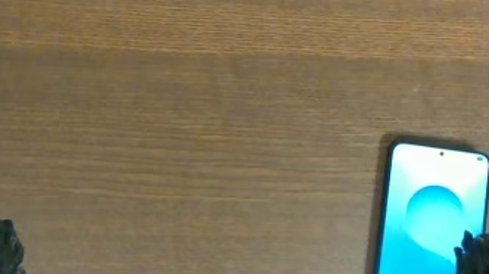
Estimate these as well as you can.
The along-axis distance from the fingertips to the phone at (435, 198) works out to 20 cm.
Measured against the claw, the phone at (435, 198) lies right.
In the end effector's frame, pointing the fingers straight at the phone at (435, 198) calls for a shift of 14 cm right and 15 cm down.
